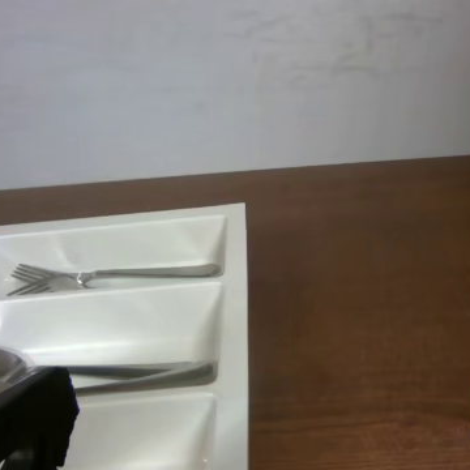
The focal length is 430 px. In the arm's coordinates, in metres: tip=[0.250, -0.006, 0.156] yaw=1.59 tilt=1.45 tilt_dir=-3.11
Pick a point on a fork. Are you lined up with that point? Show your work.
Fork: pixel (38, 276)
Spot straight below the gripper: below the image
Gap right in the image ≈ -0.240 m
Gap up in the image ≈ 0.265 m
Image right, in the arm's axes = (cos(yaw), sin(yaw)) = (cos(1.59), sin(1.59)) = (-0.019, 1.000)
Image up, in the arm's axes = (-sin(yaw), cos(yaw)) = (-1.000, -0.019)
Move = gap right × image right + gap up × image up = -0.240 × (-0.019, 1.000) + 0.265 × (-1.000, -0.019) = (-0.260, -0.245) m
Target = tip + move = (0.250, -0.006) + (-0.260, -0.245) = (-0.010, -0.251) m
Distance to move = √((-0.260)² + (-0.245)²) = 0.357 m
Lined up (within 0.02 m)? 0.357 ≥ 0.02, so no
